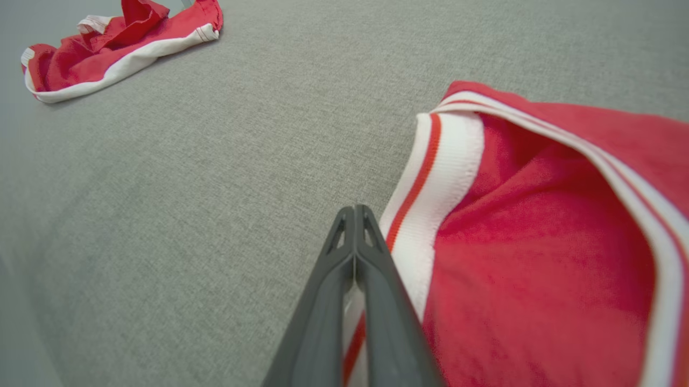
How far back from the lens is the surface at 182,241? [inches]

about 5.5 inches

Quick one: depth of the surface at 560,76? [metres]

about 0.158 metres

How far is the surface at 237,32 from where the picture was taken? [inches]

about 11.2 inches

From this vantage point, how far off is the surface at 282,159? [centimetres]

about 15.4 centimetres

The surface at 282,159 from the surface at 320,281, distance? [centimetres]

about 10.0 centimetres

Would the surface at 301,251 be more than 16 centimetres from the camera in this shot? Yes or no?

no

